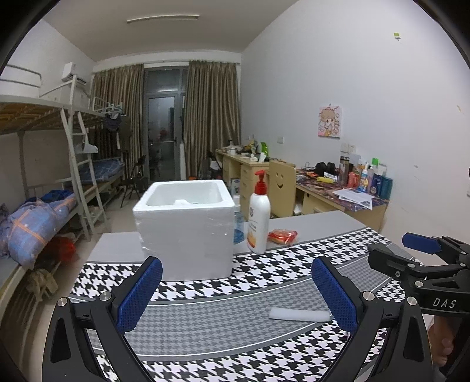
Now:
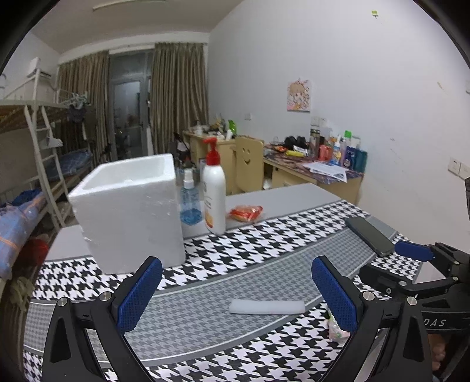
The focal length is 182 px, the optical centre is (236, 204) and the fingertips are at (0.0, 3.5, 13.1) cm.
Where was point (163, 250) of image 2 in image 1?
[214, 264]
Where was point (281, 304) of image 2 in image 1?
[310, 313]
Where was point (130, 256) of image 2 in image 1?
[183, 267]
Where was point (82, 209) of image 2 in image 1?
[145, 223]
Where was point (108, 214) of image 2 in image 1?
[171, 229]
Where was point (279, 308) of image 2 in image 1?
[309, 316]
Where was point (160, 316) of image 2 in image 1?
[208, 319]
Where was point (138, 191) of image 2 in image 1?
[203, 213]
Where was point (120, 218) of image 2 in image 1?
[182, 234]
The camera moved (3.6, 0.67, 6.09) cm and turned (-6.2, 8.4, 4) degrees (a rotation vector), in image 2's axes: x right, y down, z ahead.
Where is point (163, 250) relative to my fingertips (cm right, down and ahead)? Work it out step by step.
Same point in image 1: (214, 264)
Lens distortion: too large to triangulate
Depth by eye ≈ 27.3 cm
Right of the camera ≈ -11.8 cm
Down from the camera ≈ 7.4 cm
Offset = (right, down, depth) - fingertips = (-11.8, 7.4, 27.3) - (0.0, 3.5, 13.1) = (-11.8, 3.9, 14.2) cm
Between the fingers? no
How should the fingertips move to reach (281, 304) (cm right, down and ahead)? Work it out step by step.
Same point in image 1: (310, 313)
Lens distortion: too large to triangulate
Depth by eye ≈ 22.3 cm
Right of the camera ≈ 6.3 cm
Down from the camera ≈ 14.1 cm
Offset = (right, down, depth) - fingertips = (6.3, 14.1, 22.3) - (0.0, 3.5, 13.1) = (6.3, 10.6, 9.2) cm
Between the fingers? no
